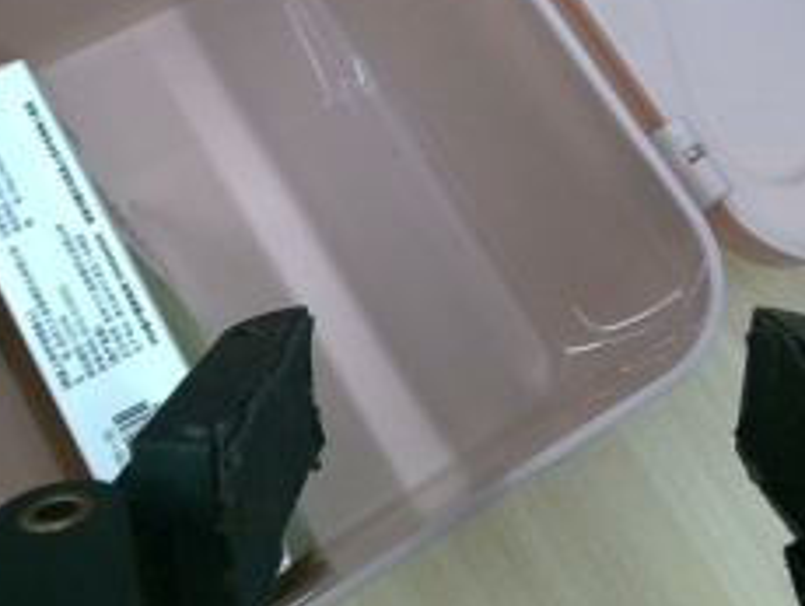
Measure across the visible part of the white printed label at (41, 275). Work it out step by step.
Physical size ~ 2.9 cm
Edge pixels: (0, 297), (118, 236)
Size in the image = sqrt((118 - 0)**2 + (297 - 236)**2) = 133 px
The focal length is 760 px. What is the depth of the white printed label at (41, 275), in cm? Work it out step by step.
Depth = focal length * physical size / size in the image = 760 * 2.9 / 133 = 16.6 cm
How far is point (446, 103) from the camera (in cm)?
24.7
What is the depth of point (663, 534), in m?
0.27
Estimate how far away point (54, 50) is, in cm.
27.4
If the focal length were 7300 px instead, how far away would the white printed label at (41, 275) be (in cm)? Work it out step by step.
Depth = focal length * physical size / size in the image = 7300 * 2.9 / 133 = 159.2 cm
